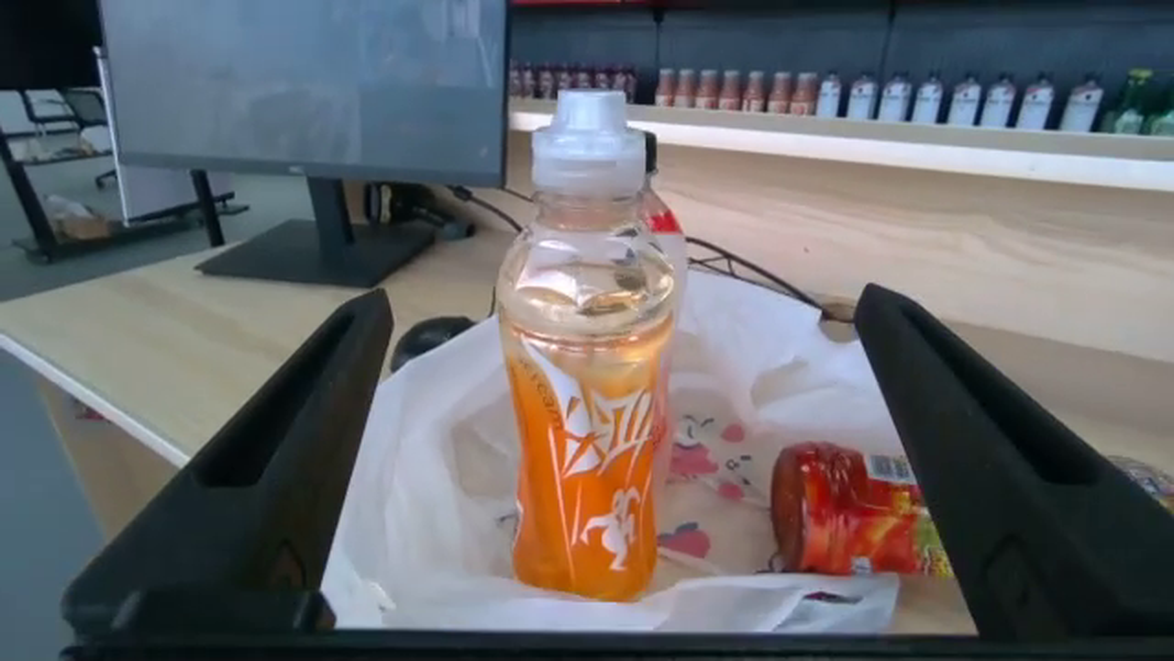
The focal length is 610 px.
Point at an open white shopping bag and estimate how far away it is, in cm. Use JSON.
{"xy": [441, 476], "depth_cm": 37.8}
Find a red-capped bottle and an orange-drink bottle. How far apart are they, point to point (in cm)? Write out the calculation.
Red-capped bottle: pixel (848, 504), depth ≈ 29.6 cm
Orange-drink bottle: pixel (587, 423), depth ≈ 23.4 cm
Gap across the image ≈ 13.8 cm
Depth gap = 29.6 − 23.4 = 6.2 cm
Straight-line distance = √(gap across the image² + depth gap²) = √(13.8² + 6.2²) = 15.1 cm
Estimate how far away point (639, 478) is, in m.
0.265
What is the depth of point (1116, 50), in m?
1.693
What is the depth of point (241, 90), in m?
0.715
